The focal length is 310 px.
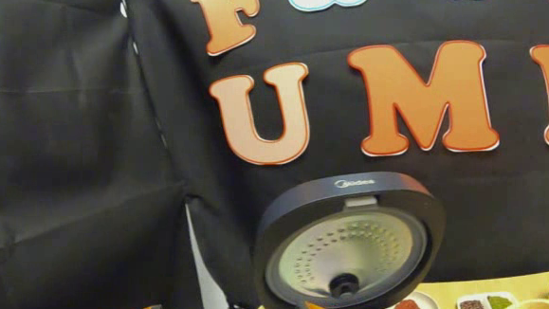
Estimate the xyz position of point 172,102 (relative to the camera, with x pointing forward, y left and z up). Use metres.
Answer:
(1.026, 0.359, 0.216)

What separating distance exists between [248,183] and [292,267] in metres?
0.641

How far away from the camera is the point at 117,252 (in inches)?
28.67

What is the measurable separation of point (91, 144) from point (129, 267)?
433 mm

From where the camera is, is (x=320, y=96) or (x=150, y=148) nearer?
(x=320, y=96)

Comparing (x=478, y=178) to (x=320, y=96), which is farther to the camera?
(x=320, y=96)

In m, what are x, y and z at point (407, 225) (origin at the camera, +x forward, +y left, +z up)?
(0.304, -0.149, -0.083)

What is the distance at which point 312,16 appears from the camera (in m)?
0.774

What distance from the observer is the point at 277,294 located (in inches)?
14.49

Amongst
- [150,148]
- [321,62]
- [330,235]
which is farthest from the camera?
[150,148]

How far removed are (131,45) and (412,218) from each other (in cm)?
114.8

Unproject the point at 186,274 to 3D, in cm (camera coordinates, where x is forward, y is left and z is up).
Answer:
(106.0, 33.4, -53.3)

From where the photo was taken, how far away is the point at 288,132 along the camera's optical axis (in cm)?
86.7

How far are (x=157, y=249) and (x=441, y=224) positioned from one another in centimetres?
89.0

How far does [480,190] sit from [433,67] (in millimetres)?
347

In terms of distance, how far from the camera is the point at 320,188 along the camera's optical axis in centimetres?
29.8

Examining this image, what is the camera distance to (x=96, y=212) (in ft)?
2.249

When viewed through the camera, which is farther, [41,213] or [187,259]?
[187,259]

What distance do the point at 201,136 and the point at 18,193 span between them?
66.2 cm

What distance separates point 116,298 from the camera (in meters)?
0.687

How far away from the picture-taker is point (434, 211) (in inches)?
11.20

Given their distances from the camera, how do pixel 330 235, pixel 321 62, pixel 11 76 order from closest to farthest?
pixel 330 235 → pixel 11 76 → pixel 321 62

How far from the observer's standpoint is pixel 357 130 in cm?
76.4
